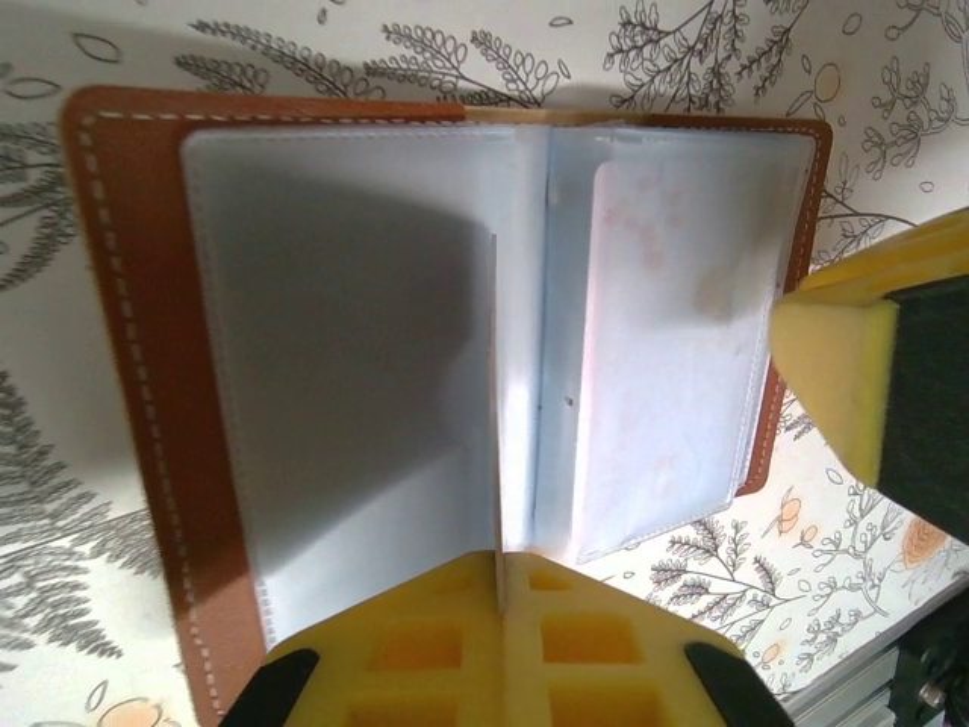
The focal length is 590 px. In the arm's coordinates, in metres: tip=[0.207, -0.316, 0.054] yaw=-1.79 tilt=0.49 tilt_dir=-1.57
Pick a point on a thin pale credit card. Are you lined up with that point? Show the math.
Thin pale credit card: pixel (494, 409)
Where the gripper would land: (425, 485)
Gap right in the picture: about 0.014 m
Gap up in the picture: about 0.015 m
Picture right, in the arm's axes = (cos(yaw), sin(yaw)) = (cos(-1.79), sin(-1.79)) = (-0.217, -0.976)
Picture up, in the arm's axes = (-sin(yaw), cos(yaw)) = (0.976, -0.217)
Move = gap right * picture right + gap up * picture up = 0.014 * (-0.217, -0.976) + 0.015 * (0.976, -0.217) = (0.012, -0.017) m
New position = tip + move = (0.207, -0.316) + (0.012, -0.017) = (0.219, -0.333) m
Length of the move = sqrt(0.012^2 + (-0.017)^2) = 0.021 m
Lined up (within 0.02 m)? 0.021 >= 0.02, so no
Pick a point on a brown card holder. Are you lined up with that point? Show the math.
Brown card holder: pixel (130, 379)
Where the gripper would land: (425, 485)
Gap right in the picture: about -0.048 m
Gap up in the picture: about 0.031 m
Picture right, in the arm's axes = (cos(yaw), sin(yaw)) = (cos(-1.79), sin(-1.79)) = (-0.217, -0.976)
Picture up, in the arm's axes = (-sin(yaw), cos(yaw)) = (0.976, -0.217)
Move = gap right * picture right + gap up * picture up = -0.048 * (-0.217, -0.976) + 0.031 * (0.976, -0.217) = (0.041, 0.040) m
New position = tip + move = (0.207, -0.316) + (0.041, 0.040) = (0.248, -0.276) m
Length of the move = sqrt(0.041^2 + 0.040^2) = 0.057 m
Lined up (within 0.02 m)? 0.057 >= 0.02, so no
